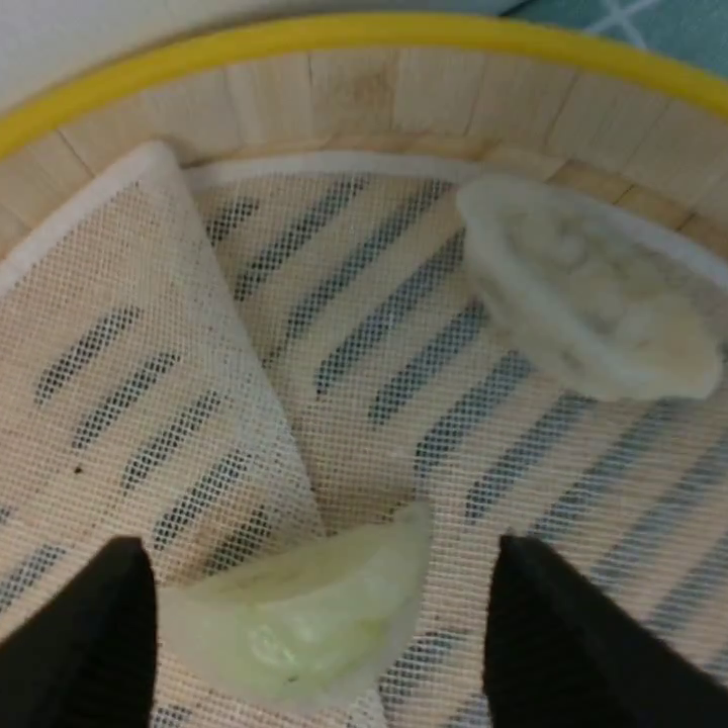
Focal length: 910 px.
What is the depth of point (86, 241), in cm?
20.3
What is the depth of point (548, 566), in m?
0.103
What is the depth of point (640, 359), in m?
0.177
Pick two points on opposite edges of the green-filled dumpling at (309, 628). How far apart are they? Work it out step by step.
True size ≈ 4.9 cm
Edge pixels: (189, 669), (423, 590)
Apparent size = √((423 - 189)² + (669 - 590)²) = 247 px
